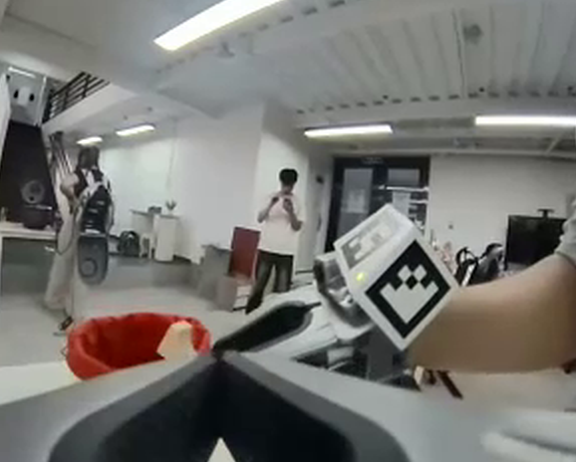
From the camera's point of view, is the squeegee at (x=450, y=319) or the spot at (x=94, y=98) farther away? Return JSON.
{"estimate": null}
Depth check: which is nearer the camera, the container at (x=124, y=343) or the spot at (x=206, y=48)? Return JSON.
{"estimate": "container at (x=124, y=343)"}
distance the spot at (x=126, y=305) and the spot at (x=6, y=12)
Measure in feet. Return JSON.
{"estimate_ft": 11}
